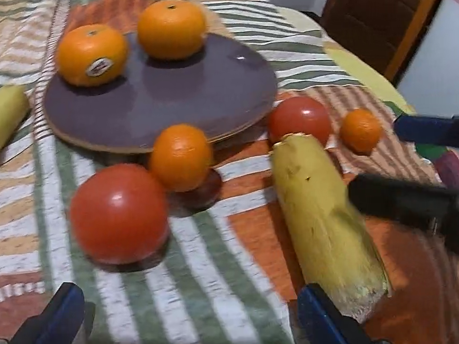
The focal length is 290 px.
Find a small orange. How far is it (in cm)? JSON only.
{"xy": [181, 156], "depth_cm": 13.7}
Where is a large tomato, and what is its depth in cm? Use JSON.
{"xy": [118, 213], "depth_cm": 12.1}
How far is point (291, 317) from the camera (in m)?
0.120
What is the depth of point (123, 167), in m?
0.134
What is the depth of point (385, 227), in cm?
16.1
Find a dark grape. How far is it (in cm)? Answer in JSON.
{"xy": [205, 194], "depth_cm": 16.3}
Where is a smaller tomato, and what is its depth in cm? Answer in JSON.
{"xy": [300, 121], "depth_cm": 17.4}
